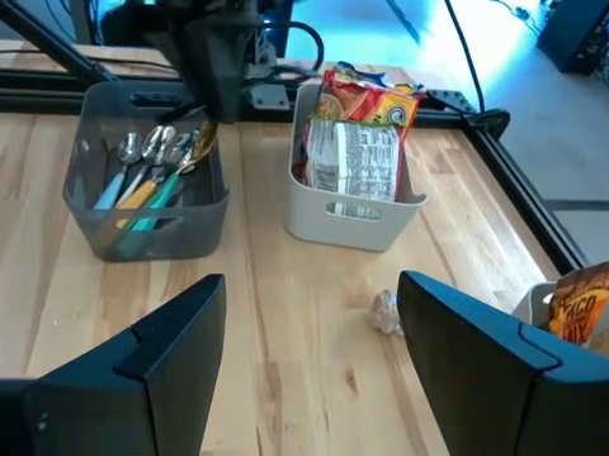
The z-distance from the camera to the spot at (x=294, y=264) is 16.7 in.
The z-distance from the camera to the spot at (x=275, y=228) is 17.7 in.
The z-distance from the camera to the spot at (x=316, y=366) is 14.0 in.
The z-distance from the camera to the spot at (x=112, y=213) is 13.0 in.
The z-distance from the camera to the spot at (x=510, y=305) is 17.3 in.
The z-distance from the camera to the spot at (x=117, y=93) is 17.8 in.
